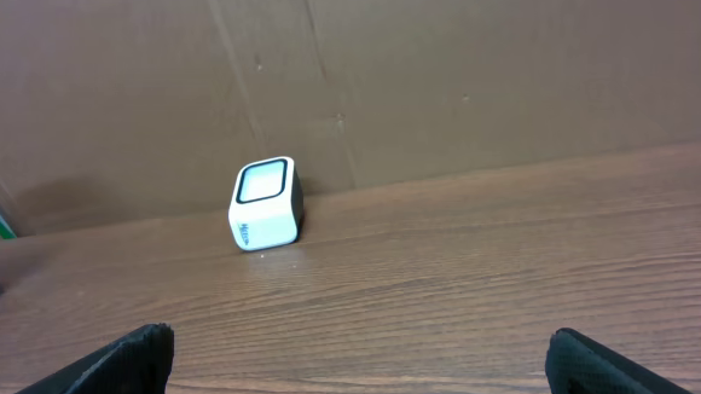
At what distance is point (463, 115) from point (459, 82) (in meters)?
0.047

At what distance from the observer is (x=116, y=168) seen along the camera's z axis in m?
0.755

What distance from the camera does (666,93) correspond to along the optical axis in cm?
50.1

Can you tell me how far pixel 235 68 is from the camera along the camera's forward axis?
0.612m

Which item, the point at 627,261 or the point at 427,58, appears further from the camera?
the point at 427,58

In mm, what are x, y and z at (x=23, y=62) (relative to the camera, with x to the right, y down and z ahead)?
(-565, -233, 692)

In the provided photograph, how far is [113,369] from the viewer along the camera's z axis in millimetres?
74

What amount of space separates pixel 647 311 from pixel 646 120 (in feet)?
1.127

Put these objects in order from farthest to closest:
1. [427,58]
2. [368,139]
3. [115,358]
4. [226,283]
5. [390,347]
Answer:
[368,139] → [427,58] → [226,283] → [390,347] → [115,358]

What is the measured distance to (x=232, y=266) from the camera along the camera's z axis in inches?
20.63

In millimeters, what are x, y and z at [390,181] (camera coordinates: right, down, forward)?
(67, -25, 642)

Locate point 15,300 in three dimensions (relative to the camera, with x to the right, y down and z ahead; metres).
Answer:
(-0.501, 0.155, 0.593)

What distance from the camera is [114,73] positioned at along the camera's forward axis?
66.3 cm

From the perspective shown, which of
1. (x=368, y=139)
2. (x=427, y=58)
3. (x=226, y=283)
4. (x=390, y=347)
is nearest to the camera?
(x=390, y=347)

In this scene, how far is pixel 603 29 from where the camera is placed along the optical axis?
48.4cm

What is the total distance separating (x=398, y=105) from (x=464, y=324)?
0.352 m

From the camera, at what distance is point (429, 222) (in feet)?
1.631

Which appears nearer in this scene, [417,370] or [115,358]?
[115,358]

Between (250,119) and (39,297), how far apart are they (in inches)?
16.09

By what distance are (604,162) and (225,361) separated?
1.741 feet

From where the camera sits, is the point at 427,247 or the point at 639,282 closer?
the point at 639,282

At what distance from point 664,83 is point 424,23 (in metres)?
0.322

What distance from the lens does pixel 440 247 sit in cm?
44.4
